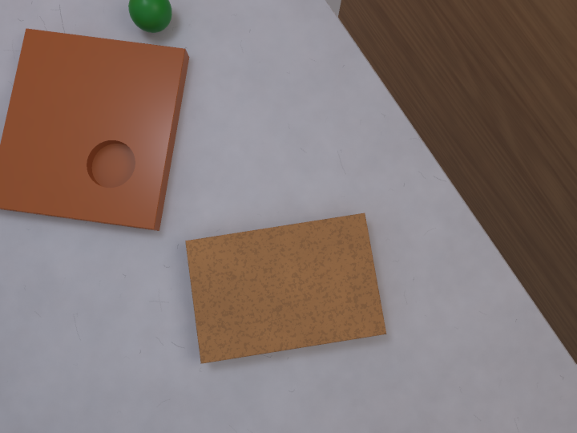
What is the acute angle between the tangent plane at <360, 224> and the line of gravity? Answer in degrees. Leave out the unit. 90
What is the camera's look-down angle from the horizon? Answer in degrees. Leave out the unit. 83
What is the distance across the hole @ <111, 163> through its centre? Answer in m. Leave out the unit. 0.048
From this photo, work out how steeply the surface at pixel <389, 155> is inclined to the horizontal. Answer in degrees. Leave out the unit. 0
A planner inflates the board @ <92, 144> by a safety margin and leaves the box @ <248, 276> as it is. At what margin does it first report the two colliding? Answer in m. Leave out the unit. 0.034
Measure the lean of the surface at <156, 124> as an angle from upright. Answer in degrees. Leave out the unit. 90
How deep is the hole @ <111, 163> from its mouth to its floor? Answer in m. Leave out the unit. 0.012
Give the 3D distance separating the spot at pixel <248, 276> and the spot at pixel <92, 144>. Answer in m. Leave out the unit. 0.204
